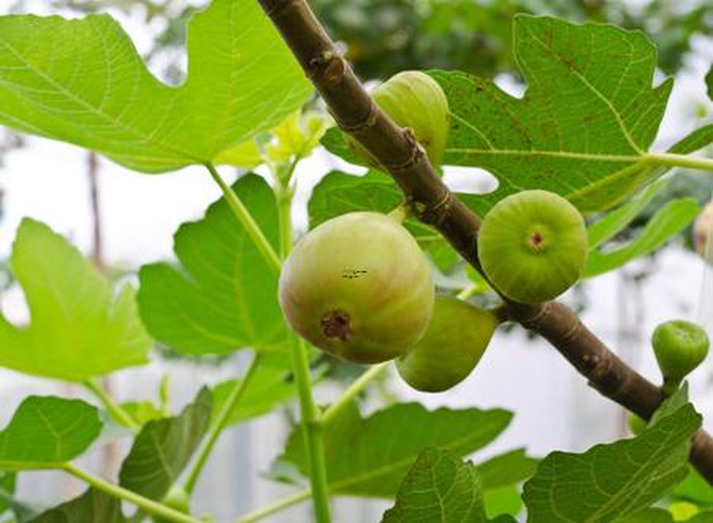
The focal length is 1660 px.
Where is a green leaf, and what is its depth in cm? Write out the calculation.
Position in the image: (563, 114)
Opposite edges: (449, 140), (671, 86)
Apparent size = sqrt((671 - 449)**2 + (140 - 86)**2) = 228 px
Real size ~ 8.2 cm
Distance = focal length * real size / apparent size = 1660 * 8.2 / 228 = 59.7 cm
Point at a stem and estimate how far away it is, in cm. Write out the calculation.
Position in the image: (221, 425)
Opposite edges: (186, 490), (259, 354)
Apparent size = sqrt((259 - 186)**2 + (490 - 354)**2) = 154 px
Real size ~ 6.9 cm
Distance = focal length * real size / apparent size = 1660 * 6.9 / 154 = 74.4 cm
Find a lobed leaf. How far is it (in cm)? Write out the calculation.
Position in the image: (393, 444)
Opposite edges: (282, 461), (510, 417)
Apparent size = sqrt((510 - 282)**2 + (461 - 417)**2) = 232 px
Real size ~ 10.7 cm
Distance = focal length * real size / apparent size = 1660 * 10.7 / 232 = 76.6 cm
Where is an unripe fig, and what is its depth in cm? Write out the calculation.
Position in the image: (358, 287)
Opposite edges: (292, 254), (427, 324)
Apparent size = sqrt((427 - 292)**2 + (324 - 254)**2) = 152 px
Real size ~ 4.4 cm
Distance = focal length * real size / apparent size = 1660 * 4.4 / 152 = 48.1 cm
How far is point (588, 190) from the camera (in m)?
0.616
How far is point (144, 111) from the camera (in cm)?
64.5
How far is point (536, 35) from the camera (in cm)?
58.2
